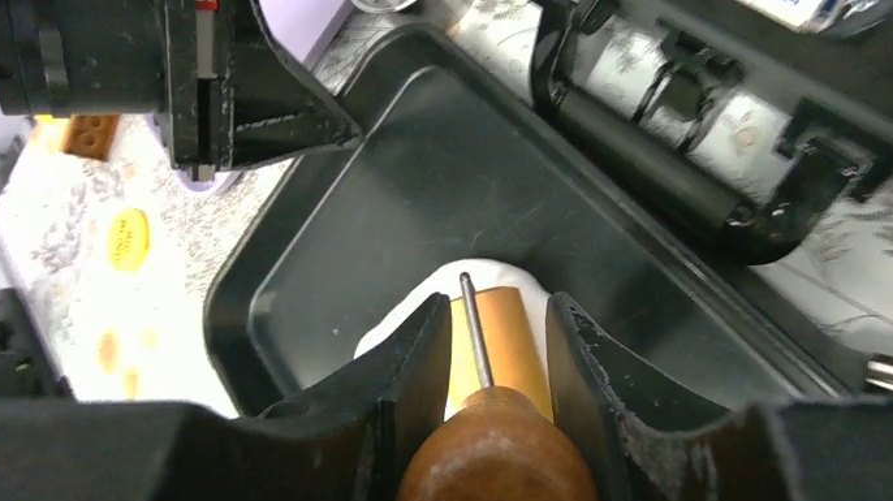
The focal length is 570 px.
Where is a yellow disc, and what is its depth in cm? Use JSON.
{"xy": [126, 238], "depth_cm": 43.3}
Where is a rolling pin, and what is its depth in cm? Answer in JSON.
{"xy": [495, 486], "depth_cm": 7.2}
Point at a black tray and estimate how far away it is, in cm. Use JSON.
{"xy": [464, 184], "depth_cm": 29.5}
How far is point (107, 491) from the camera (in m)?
0.031
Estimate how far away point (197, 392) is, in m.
0.379
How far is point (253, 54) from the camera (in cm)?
25.1
